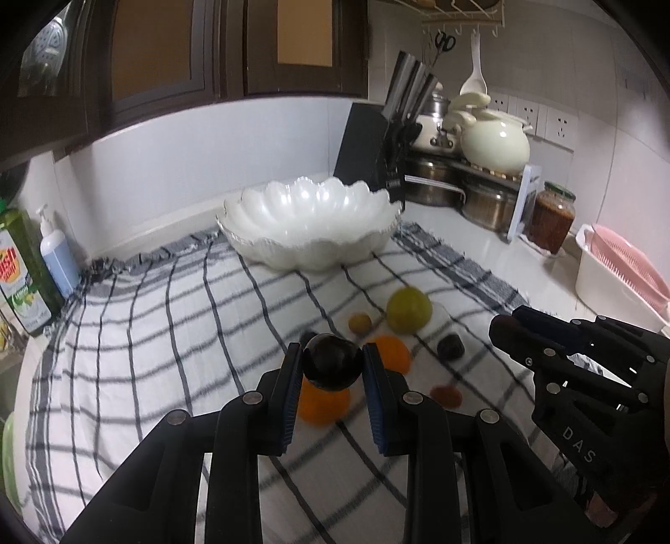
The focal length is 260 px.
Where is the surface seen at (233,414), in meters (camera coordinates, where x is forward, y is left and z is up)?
(0.064, 0.029, -0.038)

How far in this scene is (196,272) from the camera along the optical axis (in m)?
0.353

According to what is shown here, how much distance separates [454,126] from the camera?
422mm

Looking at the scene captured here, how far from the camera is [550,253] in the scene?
1.313 feet

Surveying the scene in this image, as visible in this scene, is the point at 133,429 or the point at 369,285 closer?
the point at 133,429

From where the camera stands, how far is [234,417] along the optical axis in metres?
0.063

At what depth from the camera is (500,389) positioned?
0.643ft

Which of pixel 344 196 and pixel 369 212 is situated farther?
pixel 344 196

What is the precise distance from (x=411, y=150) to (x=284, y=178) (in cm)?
30.1

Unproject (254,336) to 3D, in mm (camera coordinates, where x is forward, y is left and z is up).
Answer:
(259, 81, -55)

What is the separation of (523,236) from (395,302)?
0.450 m

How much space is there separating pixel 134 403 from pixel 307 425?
0.177 m

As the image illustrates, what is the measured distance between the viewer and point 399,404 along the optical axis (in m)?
0.071

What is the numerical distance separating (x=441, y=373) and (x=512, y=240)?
16.12 inches

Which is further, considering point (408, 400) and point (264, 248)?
point (264, 248)

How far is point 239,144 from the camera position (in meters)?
0.430

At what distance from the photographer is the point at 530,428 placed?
0.157m

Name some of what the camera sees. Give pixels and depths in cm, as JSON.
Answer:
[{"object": "round dark plum", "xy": [332, 363], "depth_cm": 10.7}, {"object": "checked cloth", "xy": [168, 335], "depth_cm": 25.3}]
